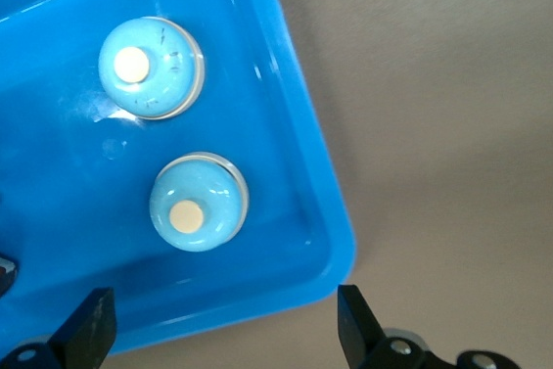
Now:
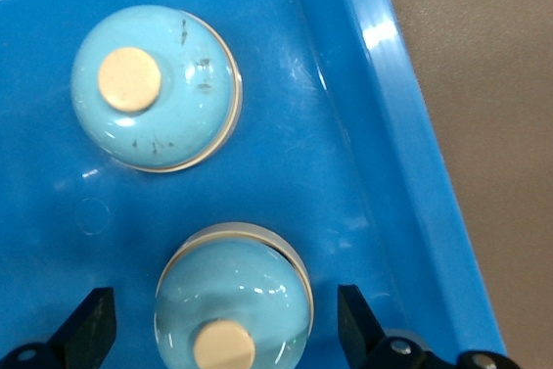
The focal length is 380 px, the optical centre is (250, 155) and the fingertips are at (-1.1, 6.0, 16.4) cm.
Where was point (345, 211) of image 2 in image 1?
[269, 148]
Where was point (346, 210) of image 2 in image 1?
[270, 147]
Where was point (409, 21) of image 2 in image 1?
[311, 22]
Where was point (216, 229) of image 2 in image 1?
[188, 154]
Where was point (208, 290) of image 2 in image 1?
[179, 187]
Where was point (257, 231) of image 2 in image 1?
[214, 156]
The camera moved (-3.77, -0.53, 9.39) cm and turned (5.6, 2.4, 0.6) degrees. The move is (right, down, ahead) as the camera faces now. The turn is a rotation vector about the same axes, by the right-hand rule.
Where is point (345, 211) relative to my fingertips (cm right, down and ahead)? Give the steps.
Same point in image 1: (269, 148)
Lens distortion: small
With the camera's turn undone = (269, 148) rotated by (-5.6, -2.4, -0.6) degrees = (253, 185)
Shift in x = 253 − 345 = -92 px
Pixels from centre = 253 − 250 = 3 px
Depth = (focal length × move right − pixels from centre × move ahead) / shift = (380 × (-3.77) − 3 × 9.39) / (-92) = (-1432.6 − 28.17) / (-92) = -1460.77 / (-92) = 15.9 cm
Right of the camera = (x − centre x) × depth / focal length = (345 − 250) × 15.9 / 380 = 4.0 cm
Down from the camera = (y − centre y) × depth / focal length = (211 − 155) × 15.9 / 380 = 2.3 cm
From the fingertips = (right, down, depth) − fingertips = (4.0, 2.3, 15.9) − (-1.1, 6.0, 16.4) = (5.1, -3.7, -0.5) cm
Between the fingers? no
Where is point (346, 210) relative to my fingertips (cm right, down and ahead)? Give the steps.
Same point in image 1: (270, 147)
Lens distortion: small
With the camera's turn undone = (270, 147) rotated by (-5.6, -2.4, -0.6) degrees = (254, 184)
Shift in x = 254 − 346 = -92 px
Pixels from centre = 254 − 250 = 4 px
Depth = (focal length × move right − pixels from centre × move ahead) / shift = (380 × (-3.77) − 4 × 9.39) / (-92) = (-1432.6 − 37.56) / (-92) = -1470.16 / (-92) = 16.0 cm
Right of the camera = (x − centre x) × depth / focal length = (346 − 250) × 16.0 / 380 = 4.0 cm
Down from the camera = (y − centre y) × depth / focal length = (210 − 155) × 16.0 / 380 = 2.3 cm
From the fingertips = (right, down, depth) − fingertips = (4.0, 2.3, 16.0) − (-1.1, 6.0, 16.4) = (5.1, -3.7, -0.4) cm
Between the fingers? no
